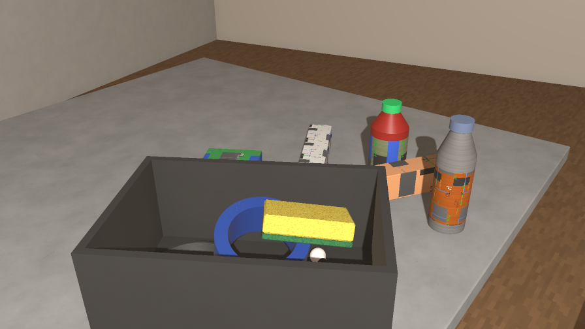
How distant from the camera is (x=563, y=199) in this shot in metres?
2.019

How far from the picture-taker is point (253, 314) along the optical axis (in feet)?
1.602

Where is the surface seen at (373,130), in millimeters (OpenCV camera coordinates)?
(125, -53, 796)

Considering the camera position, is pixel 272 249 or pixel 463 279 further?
pixel 272 249

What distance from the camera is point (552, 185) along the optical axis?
211.8 centimetres

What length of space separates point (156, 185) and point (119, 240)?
0.383 feet

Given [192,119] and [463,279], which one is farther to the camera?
[192,119]

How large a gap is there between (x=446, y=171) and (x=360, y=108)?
473 millimetres

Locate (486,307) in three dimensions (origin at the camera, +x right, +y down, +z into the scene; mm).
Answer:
(567, 418, 1501)

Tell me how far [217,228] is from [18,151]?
0.575m

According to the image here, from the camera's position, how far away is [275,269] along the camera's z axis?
459mm

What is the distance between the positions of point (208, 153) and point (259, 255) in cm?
24.8

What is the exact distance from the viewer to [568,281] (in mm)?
1595

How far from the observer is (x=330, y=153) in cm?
92.1

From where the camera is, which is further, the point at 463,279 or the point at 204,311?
the point at 463,279

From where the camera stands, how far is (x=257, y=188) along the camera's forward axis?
0.647m

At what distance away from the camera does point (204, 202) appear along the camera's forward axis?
0.665 meters

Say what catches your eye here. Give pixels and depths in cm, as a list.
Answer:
- sponge (307, 224): 50.8 cm
- bulb (318, 255): 63.0 cm
- bottle (388, 134): 78.0 cm
